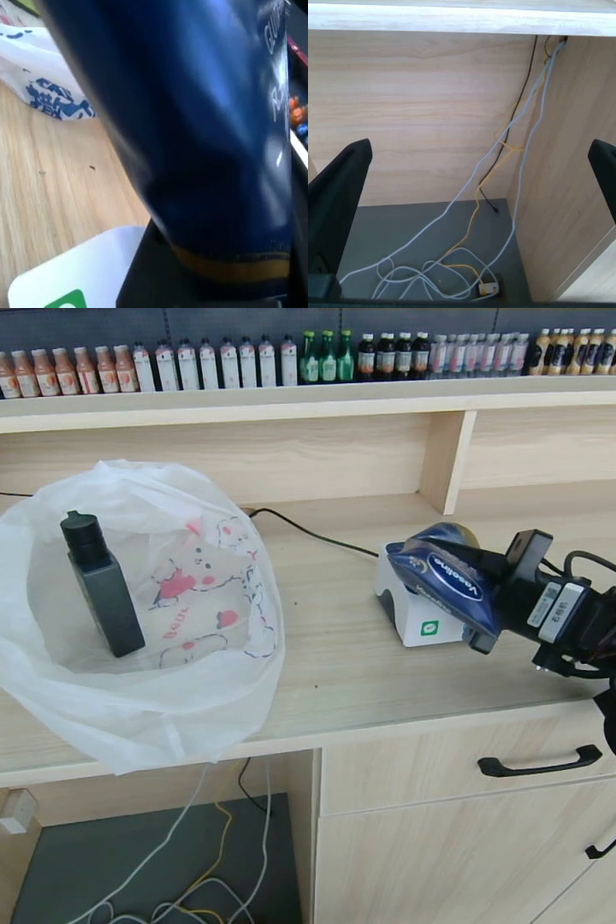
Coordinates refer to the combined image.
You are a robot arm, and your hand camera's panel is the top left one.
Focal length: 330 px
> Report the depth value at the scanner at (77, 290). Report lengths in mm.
119
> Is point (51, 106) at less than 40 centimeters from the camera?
yes
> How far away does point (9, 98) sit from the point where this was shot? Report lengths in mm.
233
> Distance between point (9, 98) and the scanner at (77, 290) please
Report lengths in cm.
16
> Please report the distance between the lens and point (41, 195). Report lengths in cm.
20
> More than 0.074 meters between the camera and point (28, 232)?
yes
